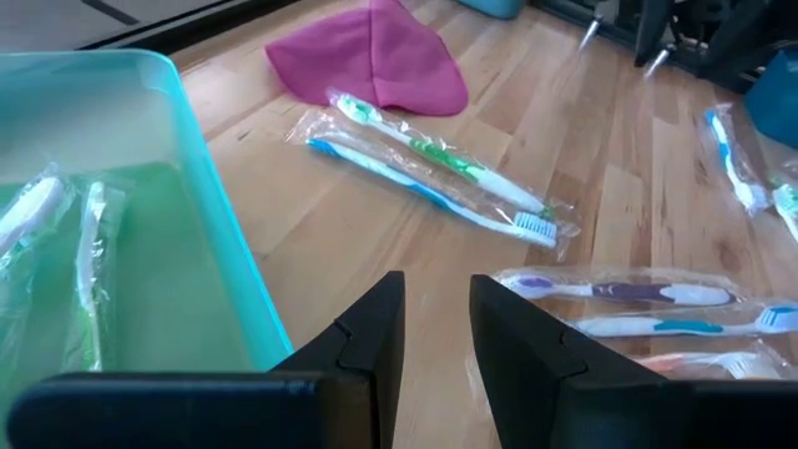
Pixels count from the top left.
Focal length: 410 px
Question: how much left or right till im lined up with the blue-and-white toothbrush located at <777, 322>
Answer: Something like 9.5 inches to the right.

Question: How far ahead of the fingertips, along the gripper's axis, is the blue-and-white toothbrush located at <777, 322>?
Answer: About 5.3 inches along the axis.

Question: In this camera frame, is the blue-and-white toothbrush located at <777, 322> above or below where the gripper is pointing, i.e. should it move up or down?
Answer: Shift down, then it points at the blue-and-white toothbrush located at <777, 322>.

